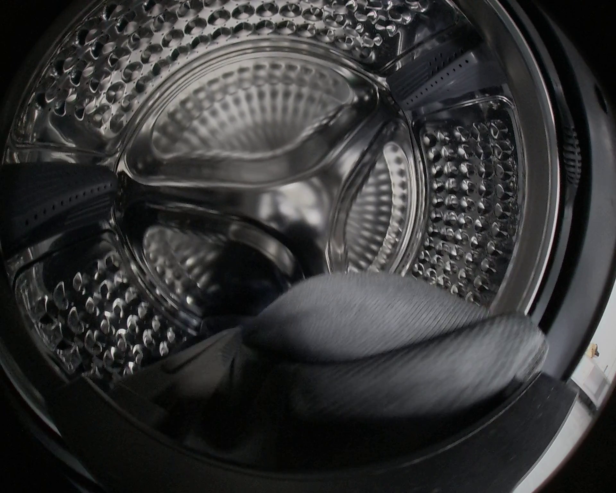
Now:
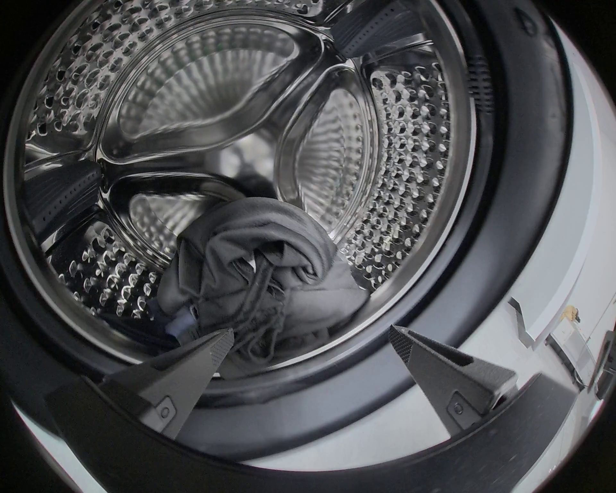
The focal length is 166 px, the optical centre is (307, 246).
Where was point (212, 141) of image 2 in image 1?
[253, 180]
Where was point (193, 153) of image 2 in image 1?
[229, 189]
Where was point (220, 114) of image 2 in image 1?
[264, 152]
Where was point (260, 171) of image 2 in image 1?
[306, 222]
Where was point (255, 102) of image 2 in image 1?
[309, 145]
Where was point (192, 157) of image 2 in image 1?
[226, 194]
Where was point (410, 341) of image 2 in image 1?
on the gripper
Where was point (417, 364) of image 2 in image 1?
on the gripper
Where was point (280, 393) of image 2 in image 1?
out of view
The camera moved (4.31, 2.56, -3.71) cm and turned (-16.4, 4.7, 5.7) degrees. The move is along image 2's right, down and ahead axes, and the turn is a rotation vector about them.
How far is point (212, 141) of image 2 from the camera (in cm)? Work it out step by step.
Same point in image 1: (253, 180)
Lens distortion: too large to triangulate
Depth ≈ 18.1 cm
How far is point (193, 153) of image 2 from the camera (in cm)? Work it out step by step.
Same point in image 1: (229, 189)
Lens distortion: too large to triangulate
Depth ≈ 17.9 cm
